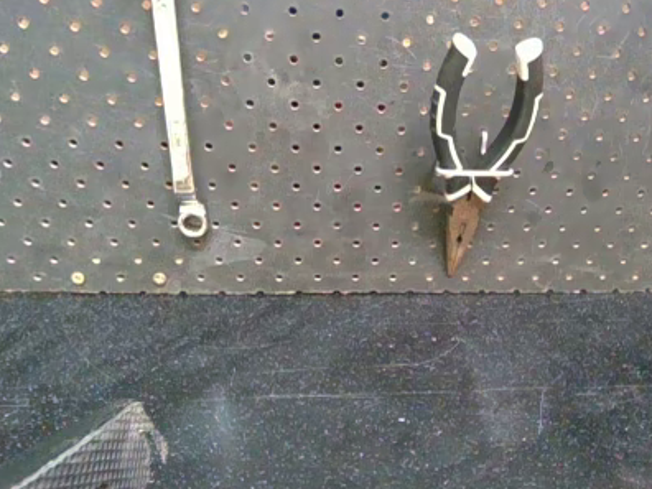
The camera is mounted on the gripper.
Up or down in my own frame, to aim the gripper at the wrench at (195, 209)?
Down
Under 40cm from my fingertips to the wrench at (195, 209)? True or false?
True
